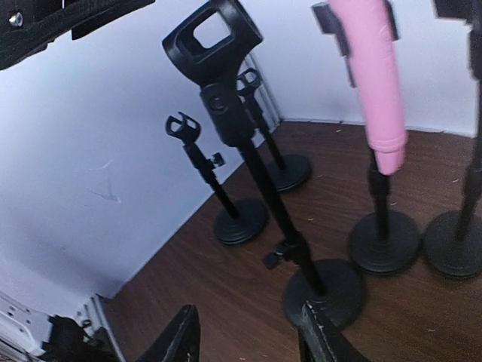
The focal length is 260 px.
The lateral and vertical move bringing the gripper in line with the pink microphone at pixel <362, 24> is 3 inches right and 5 inches up.
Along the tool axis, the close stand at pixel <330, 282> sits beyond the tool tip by 6 inches.
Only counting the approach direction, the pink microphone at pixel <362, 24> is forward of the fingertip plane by 3 inches.
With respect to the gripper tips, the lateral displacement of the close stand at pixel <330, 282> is 4 inches right.
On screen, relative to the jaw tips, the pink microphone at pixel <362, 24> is higher.
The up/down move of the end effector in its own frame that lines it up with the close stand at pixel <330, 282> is 6 inches down.
